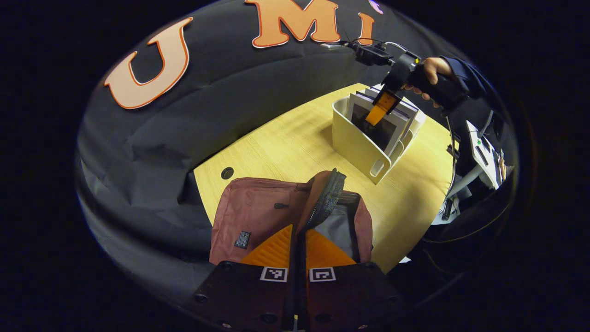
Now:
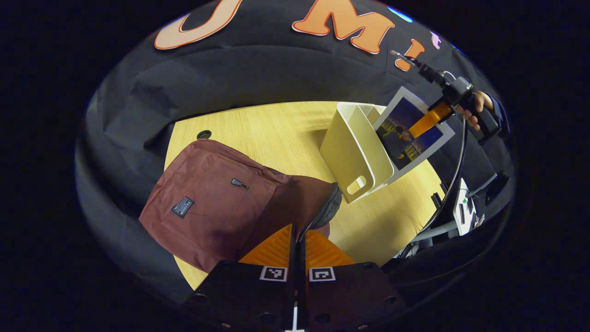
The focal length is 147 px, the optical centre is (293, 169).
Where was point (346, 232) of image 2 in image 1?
[385, 212]
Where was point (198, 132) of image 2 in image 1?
[220, 172]
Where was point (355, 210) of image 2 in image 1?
[384, 188]
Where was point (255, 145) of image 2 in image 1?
[277, 163]
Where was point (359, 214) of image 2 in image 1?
[389, 191]
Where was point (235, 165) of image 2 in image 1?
[274, 190]
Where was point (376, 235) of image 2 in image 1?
[411, 205]
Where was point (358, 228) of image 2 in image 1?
[394, 204]
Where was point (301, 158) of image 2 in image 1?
[319, 160]
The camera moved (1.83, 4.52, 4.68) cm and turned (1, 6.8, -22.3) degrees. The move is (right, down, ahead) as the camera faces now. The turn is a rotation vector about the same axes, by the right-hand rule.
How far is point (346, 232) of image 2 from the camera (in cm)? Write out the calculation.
Same point in image 1: (385, 212)
Lens distortion: too large to triangulate
Estimated depth ≈ 35.8 cm
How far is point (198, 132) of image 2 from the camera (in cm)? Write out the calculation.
Same point in image 1: (220, 172)
Lens distortion: too large to triangulate
Estimated depth ≈ 45.3 cm
